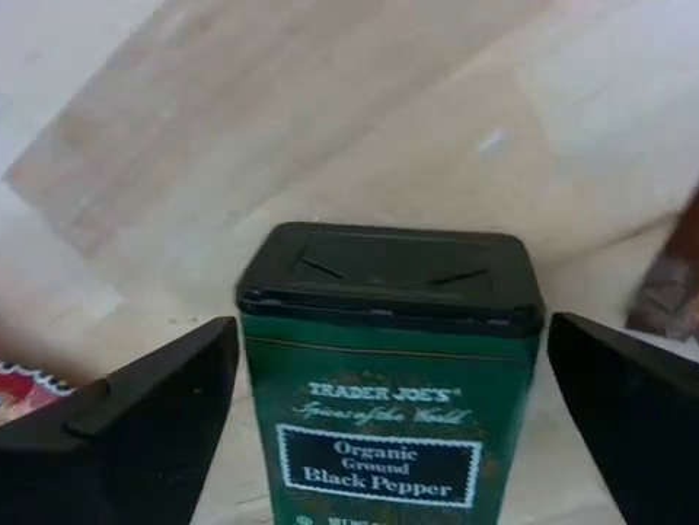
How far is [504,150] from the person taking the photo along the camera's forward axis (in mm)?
96

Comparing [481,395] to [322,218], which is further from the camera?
[322,218]

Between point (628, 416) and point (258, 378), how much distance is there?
7.0 centimetres

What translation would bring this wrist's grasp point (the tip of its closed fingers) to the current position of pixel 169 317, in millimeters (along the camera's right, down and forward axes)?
(-64, -2, 26)

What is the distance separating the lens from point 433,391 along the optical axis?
91mm

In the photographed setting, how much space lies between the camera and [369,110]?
9.6 cm

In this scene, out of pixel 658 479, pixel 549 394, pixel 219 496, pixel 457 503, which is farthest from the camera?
pixel 219 496

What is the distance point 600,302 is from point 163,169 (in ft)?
0.353

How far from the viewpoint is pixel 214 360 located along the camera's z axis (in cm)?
9.1

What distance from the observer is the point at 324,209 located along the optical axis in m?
0.110

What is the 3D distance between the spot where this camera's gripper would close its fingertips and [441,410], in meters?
0.020

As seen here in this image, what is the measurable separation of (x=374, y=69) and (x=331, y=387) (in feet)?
0.206

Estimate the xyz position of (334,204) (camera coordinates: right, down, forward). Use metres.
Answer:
(-0.003, -0.013, 0.109)

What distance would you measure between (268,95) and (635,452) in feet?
0.321

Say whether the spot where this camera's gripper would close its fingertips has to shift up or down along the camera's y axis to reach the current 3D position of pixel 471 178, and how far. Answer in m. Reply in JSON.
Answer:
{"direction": "up", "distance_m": 0.035}

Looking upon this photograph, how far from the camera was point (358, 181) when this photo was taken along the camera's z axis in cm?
10.5

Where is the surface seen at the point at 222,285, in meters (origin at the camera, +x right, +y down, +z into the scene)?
(-0.034, 0.006, 0.126)

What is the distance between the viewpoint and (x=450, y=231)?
107 mm

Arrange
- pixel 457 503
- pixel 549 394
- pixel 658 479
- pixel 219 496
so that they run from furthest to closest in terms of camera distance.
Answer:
pixel 219 496
pixel 549 394
pixel 457 503
pixel 658 479

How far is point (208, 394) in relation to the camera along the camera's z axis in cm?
8.9

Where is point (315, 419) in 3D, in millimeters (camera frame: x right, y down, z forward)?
(-7, 32, 99)

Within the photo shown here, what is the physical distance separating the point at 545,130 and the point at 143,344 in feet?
0.404

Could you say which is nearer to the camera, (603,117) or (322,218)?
(603,117)

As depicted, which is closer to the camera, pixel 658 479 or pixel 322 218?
pixel 658 479

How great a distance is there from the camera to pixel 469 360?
8.6 centimetres

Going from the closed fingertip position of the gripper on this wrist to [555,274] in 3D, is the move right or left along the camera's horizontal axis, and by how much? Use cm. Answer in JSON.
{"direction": "right", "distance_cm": 3.5}
